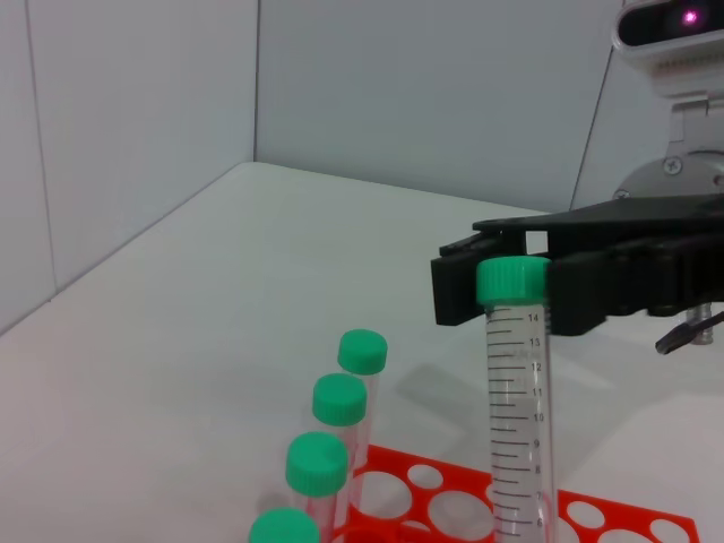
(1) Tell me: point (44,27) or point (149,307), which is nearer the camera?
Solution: Point (44,27)
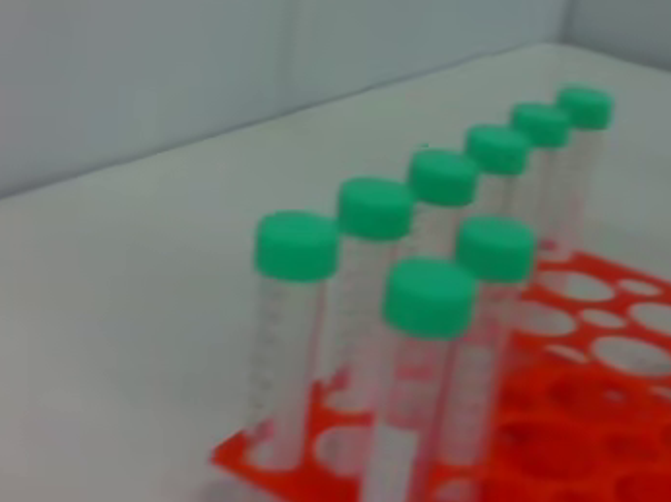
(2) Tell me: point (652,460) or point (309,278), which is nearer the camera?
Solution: Point (309,278)
